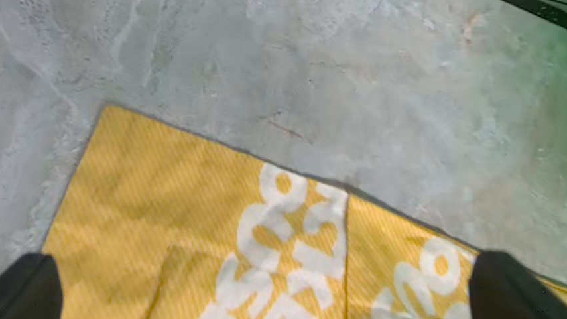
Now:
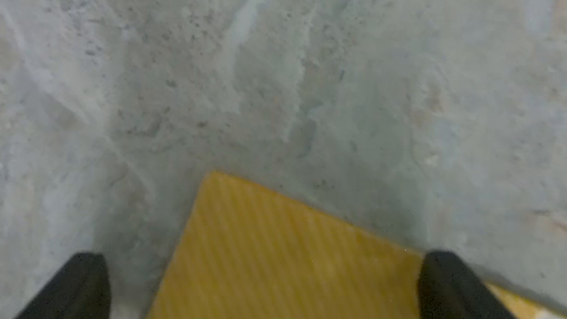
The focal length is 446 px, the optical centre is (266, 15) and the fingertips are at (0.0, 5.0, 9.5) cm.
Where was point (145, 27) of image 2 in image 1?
[74, 33]
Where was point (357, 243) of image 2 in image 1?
[180, 135]
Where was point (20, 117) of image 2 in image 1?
[3, 73]
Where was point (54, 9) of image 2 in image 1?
[25, 23]
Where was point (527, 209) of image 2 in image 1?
[257, 116]
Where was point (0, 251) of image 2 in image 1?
out of view
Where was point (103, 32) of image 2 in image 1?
[51, 34]
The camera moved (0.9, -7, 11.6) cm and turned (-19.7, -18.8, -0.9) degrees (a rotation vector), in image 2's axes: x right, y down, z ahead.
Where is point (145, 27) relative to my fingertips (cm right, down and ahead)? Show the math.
In image 1: (74, 33)
Lens distortion: small
With the camera's turn undone = (74, 33) rotated by (19.7, 18.8, 0.9) degrees = (228, -123)
Shift in y = -123 - 27 = -150 px
Pixels from centre = -123 - 15 = -138 px
Depth = (focal length · move down - pixels from centre · move ahead) / shift = (446 · (-7) - (-138) · 11.6) / (-150) = (-3122 - (-1600.8)) / (-150) = -1521.2 / (-150) = 10.1 cm
Right of the camera = (x - centre x) · depth / focal length = (145 - 266) · 10.1 / 446 = -2.7 cm
Down from the camera = (y - centre y) · depth / focal length = (27 - 15) · 10.1 / 446 = 0.3 cm
Offset = (right, down, depth) - fingertips = (-2.7, 0.3, 10.1) - (0.0, 5.0, 9.5) = (-2.7, -4.7, 0.6) cm
If I closed now, would that point be between the fingertips? no
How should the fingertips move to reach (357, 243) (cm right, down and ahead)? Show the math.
In image 1: (180, 135)
Lens distortion: small
With the camera's turn undone = (180, 135) rotated by (19.7, 18.8, 0.9) degrees = (329, -23)
Shift in y = -23 - 243 = -266 px
Pixels from centre = -23 - 15 = -38 px
Depth = (focal length · move down - pixels from centre · move ahead) / shift = (446 · (-7) - (-38) · 11.6) / (-266) = (-3122 - (-440.8)) / (-266) = -2681.2 / (-266) = 10.1 cm
Right of the camera ≈ 2.0 cm
Down from the camera ≈ 4.8 cm
Offset = (right, down, depth) - fingertips = (2.0, 4.8, 10.1) - (0.0, 5.0, 9.5) = (2.0, -0.2, 0.6) cm
If I closed now, would that point be between the fingertips? maybe
